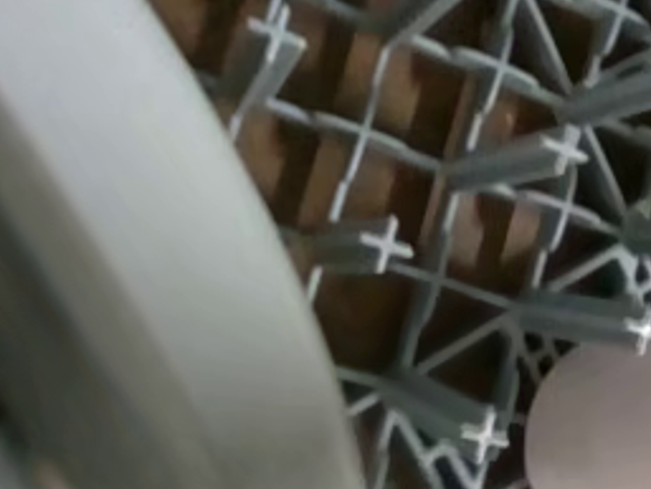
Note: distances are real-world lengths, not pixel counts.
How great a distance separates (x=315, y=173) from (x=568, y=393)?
11.1cm

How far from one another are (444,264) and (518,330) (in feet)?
0.12

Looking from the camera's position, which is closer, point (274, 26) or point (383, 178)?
point (274, 26)

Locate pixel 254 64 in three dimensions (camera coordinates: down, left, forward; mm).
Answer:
(-55, 20, 261)

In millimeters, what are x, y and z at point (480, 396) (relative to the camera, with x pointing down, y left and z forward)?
(54, -54, 286)

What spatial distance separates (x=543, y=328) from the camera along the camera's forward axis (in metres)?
0.27

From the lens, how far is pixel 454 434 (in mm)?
213

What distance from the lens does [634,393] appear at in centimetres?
23.3

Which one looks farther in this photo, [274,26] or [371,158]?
[371,158]

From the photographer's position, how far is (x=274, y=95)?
0.908 ft

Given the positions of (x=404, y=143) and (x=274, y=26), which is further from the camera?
(x=404, y=143)

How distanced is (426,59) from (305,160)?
5.5 cm

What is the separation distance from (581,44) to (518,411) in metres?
0.14

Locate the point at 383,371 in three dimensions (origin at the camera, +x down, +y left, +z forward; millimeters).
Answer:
(43, -20, 281)

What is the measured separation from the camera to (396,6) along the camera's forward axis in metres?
0.28

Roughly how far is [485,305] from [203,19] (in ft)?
0.43

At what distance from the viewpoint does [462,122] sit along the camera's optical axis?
0.29 m

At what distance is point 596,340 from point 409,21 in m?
0.12

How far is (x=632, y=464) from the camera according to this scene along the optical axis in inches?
8.71

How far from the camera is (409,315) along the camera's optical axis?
0.28 meters

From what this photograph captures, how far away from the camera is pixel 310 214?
28.1 cm
